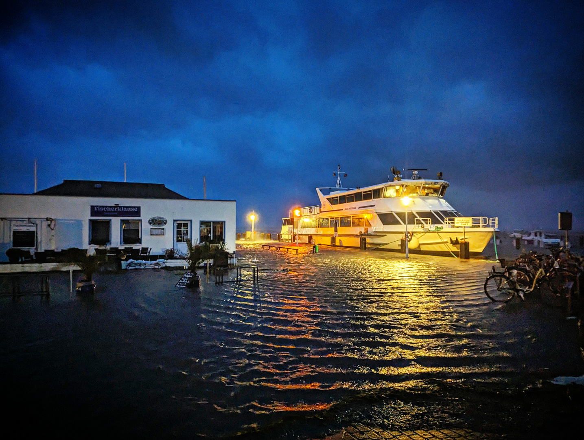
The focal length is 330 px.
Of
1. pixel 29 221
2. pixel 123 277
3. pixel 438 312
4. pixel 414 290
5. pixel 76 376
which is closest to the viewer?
pixel 76 376

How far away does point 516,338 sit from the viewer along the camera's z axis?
5.37 m

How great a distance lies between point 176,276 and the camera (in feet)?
39.8

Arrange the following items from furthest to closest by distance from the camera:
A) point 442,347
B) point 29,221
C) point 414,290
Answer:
1. point 29,221
2. point 414,290
3. point 442,347

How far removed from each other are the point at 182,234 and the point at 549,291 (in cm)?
1492

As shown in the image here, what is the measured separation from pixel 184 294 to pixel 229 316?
8.65 feet

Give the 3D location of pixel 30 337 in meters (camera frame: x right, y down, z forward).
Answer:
(-4.34, 1.95, 5.42)

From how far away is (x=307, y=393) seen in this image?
12.2 ft

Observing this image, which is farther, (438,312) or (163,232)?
(163,232)

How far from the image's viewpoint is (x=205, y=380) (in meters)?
3.98

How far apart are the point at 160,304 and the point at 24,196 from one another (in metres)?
11.3

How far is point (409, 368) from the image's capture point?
4.32 meters

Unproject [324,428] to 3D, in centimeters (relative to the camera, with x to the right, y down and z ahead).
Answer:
(30, 197, 309)

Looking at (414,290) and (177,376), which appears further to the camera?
(414,290)

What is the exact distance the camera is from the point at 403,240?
23703mm

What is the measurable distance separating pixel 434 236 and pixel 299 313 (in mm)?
17848

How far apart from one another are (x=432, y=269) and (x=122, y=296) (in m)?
12.2

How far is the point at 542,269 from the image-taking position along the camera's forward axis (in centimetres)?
807

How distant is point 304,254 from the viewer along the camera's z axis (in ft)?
73.7

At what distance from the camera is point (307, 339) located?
5418 mm

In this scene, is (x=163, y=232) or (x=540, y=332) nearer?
(x=540, y=332)

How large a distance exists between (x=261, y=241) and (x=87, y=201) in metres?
28.2

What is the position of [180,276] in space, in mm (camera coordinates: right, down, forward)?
(-4150, 2105, 12094)
